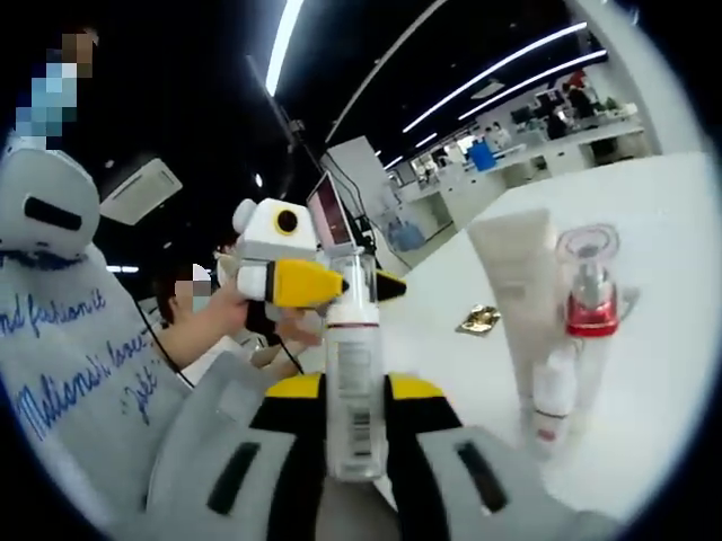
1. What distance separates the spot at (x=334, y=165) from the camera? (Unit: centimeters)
451.3 cm
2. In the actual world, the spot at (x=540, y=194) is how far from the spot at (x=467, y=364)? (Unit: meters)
0.751 m
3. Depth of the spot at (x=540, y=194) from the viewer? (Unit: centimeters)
63.7 cm
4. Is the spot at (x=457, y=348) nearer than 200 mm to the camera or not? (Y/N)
N
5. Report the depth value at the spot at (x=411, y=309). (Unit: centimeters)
48.9 cm
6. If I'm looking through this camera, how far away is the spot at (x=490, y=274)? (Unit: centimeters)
13.5 cm
